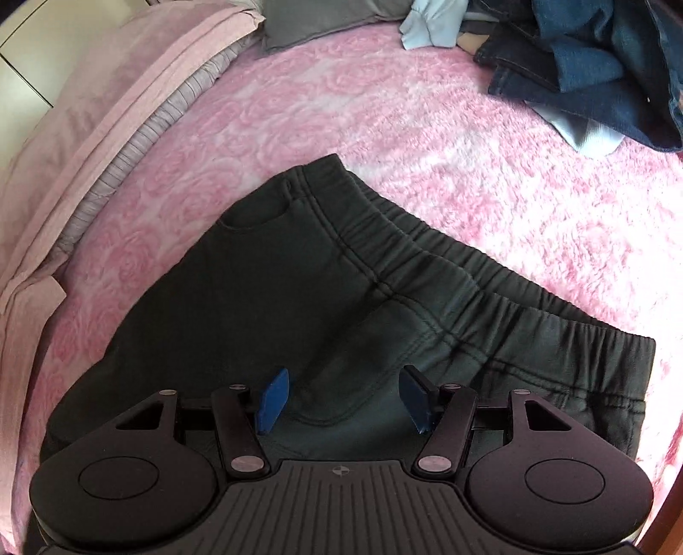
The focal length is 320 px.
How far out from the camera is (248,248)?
28.5 cm

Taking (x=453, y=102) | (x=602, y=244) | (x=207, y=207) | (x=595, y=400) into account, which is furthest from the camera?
(x=207, y=207)

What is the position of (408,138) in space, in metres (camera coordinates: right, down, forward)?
(0.071, -0.173, 0.312)

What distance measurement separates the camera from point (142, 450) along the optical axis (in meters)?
0.055

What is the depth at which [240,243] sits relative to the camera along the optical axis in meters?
0.290

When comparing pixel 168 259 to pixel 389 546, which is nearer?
pixel 389 546

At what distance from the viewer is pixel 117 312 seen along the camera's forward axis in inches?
14.38

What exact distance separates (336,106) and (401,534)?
17.65 inches

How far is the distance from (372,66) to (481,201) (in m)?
0.315

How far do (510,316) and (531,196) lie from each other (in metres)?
0.121

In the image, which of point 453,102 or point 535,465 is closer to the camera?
point 535,465

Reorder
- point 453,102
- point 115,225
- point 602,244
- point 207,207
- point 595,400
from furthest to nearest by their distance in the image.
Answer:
point 115,225 → point 207,207 → point 453,102 → point 602,244 → point 595,400

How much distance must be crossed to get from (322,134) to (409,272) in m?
0.235

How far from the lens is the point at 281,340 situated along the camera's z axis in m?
0.247

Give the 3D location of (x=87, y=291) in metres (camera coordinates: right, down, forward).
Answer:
(-0.428, -0.011, 0.411)

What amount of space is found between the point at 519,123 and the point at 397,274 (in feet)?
0.769

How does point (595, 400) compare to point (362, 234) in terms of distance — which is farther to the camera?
point (362, 234)

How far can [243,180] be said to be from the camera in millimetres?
372

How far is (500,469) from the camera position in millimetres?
53

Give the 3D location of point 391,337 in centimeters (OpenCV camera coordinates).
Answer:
(3.3, 2.7, 21.4)

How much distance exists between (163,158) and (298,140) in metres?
0.293

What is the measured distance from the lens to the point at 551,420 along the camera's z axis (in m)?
0.070

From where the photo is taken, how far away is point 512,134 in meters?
0.271
